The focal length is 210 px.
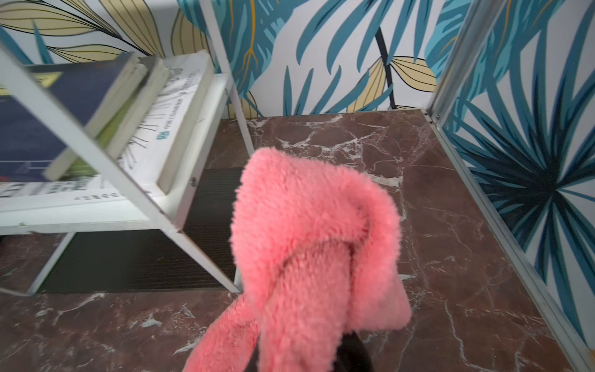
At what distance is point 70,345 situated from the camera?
25.3 cm

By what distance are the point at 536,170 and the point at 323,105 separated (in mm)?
385

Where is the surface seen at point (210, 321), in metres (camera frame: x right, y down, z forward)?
(-0.100, 0.159, 0.255)

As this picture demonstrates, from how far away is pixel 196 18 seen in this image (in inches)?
15.54

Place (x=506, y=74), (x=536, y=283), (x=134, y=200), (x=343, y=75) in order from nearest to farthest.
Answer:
1. (x=134, y=200)
2. (x=536, y=283)
3. (x=506, y=74)
4. (x=343, y=75)

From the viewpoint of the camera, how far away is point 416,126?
444 millimetres

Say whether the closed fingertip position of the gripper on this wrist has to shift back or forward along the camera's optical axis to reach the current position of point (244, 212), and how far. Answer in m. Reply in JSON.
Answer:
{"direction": "back", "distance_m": 0.032}

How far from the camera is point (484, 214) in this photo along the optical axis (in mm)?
318

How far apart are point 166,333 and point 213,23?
0.269 meters

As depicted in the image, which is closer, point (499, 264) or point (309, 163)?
point (309, 163)

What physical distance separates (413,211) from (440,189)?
0.068 meters

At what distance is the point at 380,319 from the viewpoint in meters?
0.069

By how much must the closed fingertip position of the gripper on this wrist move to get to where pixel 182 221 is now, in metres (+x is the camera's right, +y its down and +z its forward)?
(-0.079, -0.025, 0.054)

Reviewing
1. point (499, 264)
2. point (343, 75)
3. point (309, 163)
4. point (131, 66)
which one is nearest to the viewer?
point (309, 163)

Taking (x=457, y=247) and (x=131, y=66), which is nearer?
(x=131, y=66)

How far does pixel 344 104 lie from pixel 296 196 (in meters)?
0.503

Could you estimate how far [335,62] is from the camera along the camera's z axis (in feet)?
1.463

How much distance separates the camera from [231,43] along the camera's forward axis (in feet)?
1.392

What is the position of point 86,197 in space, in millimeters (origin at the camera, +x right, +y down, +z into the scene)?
(-144, 10, 146)

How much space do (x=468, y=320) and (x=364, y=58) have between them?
443 mm

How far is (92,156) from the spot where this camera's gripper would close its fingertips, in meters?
0.120

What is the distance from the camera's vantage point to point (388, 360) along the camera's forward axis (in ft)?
0.730

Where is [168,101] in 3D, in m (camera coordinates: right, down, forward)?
(-0.122, -0.074, 0.204)

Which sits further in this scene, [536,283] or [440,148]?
[440,148]

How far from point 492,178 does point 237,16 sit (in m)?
0.543

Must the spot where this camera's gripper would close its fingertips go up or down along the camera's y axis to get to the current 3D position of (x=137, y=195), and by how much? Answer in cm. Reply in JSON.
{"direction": "up", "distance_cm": 4.3}

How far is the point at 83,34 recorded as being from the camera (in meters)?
0.415
